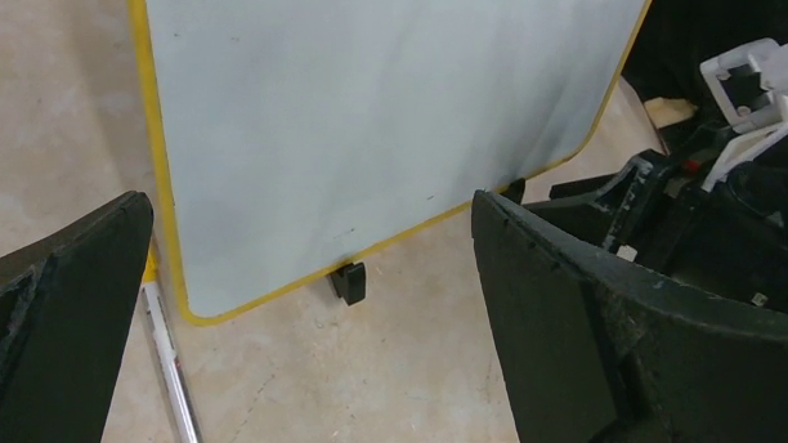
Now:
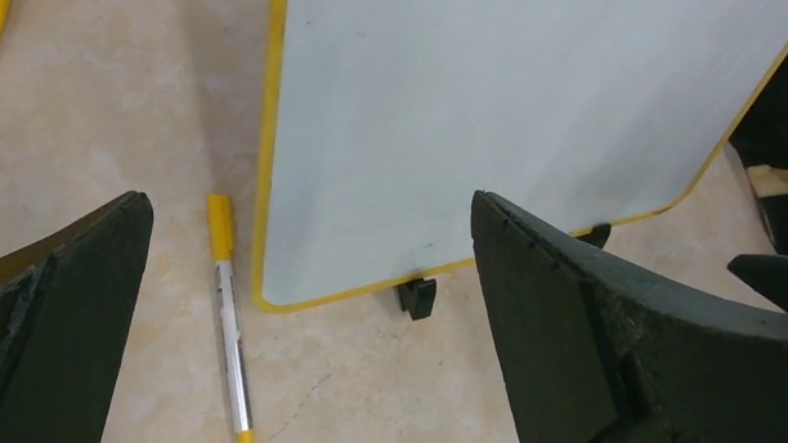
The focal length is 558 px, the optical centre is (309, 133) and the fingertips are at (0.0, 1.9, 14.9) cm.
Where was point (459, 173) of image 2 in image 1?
[371, 156]
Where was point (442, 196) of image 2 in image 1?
[359, 181]
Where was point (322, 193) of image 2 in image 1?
[230, 200]
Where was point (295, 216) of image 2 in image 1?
[207, 226]
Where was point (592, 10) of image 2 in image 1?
out of view
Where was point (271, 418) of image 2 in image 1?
[221, 430]
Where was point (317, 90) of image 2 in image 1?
[201, 100]
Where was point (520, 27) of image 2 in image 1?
[398, 7]
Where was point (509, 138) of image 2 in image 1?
[413, 115]
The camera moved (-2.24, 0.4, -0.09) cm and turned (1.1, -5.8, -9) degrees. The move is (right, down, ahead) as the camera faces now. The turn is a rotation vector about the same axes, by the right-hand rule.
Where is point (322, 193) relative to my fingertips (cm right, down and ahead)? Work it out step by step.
Same point in image 1: (230, 200)
Lens distortion: small
Without the rotation = (230, 200) rotated by (-1.1, 5.8, 9) degrees = (276, 201)
Parallax in x = 276 - 322 = -46 px
Pixels from centre = 276 - 309 = -33 px
Depth = (focal length * move right - pixels from centre * move ahead) / parallax = (558 * (-2.24) - (-33) * (-0.09)) / (-46) = (-1249.92 - 2.97) / (-46) = -1252.89 / (-46) = 27.2 cm
Right of the camera = (x - centre x) * depth / focal length = (322 - 309) * 27.2 / 558 = 0.6 cm
Down from the camera = (y - centre y) * depth / focal length = (193 - 133) * 27.2 / 558 = 2.9 cm
From the fingertips = (right, down, depth) - fingertips = (0.6, 2.9, 27.2) - (0.0, 1.9, 14.9) = (0.6, 1.0, 12.3) cm
Between the fingers? no
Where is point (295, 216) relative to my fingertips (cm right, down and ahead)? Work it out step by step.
Same point in image 1: (207, 226)
Lens distortion: small
Without the rotation = (207, 226) rotated by (-1.1, 5.8, 9) degrees = (250, 223)
Parallax in x = 250 - 295 = -45 px
Pixels from centre = 250 - 309 = -59 px
Depth = (focal length * move right - pixels from centre * move ahead) / parallax = (558 * (-2.24) - (-59) * (-0.09)) / (-45) = (-1249.92 - 5.31) / (-45) = -1255.23 / (-45) = 27.9 cm
Right of the camera = (x - centre x) * depth / focal length = (295 - 309) * 27.9 / 558 = -0.7 cm
Down from the camera = (y - centre y) * depth / focal length = (216 - 133) * 27.9 / 558 = 4.1 cm
From the fingertips = (right, down, depth) - fingertips = (-0.7, 4.1, 27.9) - (0.0, 1.9, 14.9) = (-0.7, 2.2, 13.0) cm
Between the fingers? no
